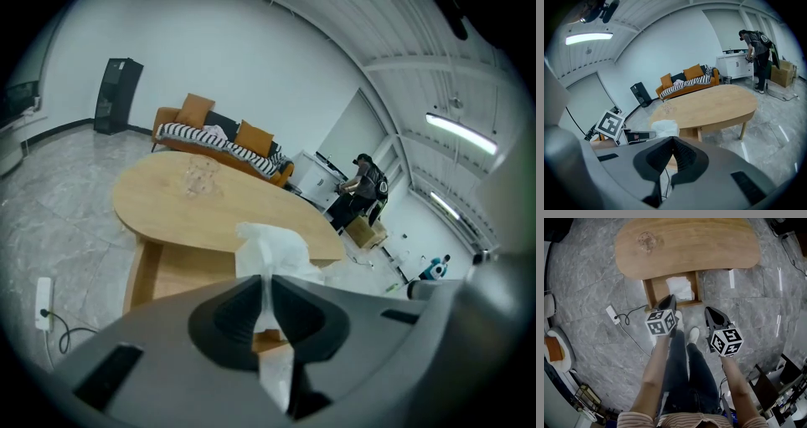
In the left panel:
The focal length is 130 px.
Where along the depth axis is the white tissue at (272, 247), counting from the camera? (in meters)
0.114
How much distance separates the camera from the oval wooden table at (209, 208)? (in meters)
0.323
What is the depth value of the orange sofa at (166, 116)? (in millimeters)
946
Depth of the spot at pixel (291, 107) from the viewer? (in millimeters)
1577
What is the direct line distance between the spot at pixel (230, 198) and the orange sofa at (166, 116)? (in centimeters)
148.7
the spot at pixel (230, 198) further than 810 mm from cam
no
